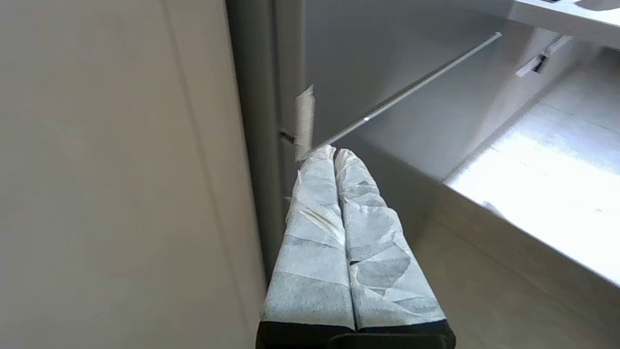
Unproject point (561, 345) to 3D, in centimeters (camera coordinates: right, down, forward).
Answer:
(79.7, 54.4, 113.1)

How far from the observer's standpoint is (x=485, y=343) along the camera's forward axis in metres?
1.132

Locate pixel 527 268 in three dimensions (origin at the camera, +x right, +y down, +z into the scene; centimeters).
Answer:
(79.5, 34.3, 130.8)

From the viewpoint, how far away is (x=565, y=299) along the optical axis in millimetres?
1228

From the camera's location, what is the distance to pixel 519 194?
1539 mm

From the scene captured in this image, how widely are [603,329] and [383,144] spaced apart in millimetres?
1110

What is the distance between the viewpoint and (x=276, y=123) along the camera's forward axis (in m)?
0.490

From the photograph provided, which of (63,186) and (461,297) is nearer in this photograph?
(63,186)

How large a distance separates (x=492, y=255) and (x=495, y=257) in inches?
0.47

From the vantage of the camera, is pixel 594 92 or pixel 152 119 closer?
pixel 152 119

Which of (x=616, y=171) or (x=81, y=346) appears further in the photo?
(x=616, y=171)

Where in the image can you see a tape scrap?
[305, 121]

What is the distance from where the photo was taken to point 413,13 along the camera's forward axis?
51.4 cm

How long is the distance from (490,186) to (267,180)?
51.75 inches

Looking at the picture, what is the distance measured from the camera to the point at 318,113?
1.581 ft

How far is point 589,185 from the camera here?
1.570 metres

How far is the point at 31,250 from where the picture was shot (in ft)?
1.205

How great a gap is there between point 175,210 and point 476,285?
1155 mm
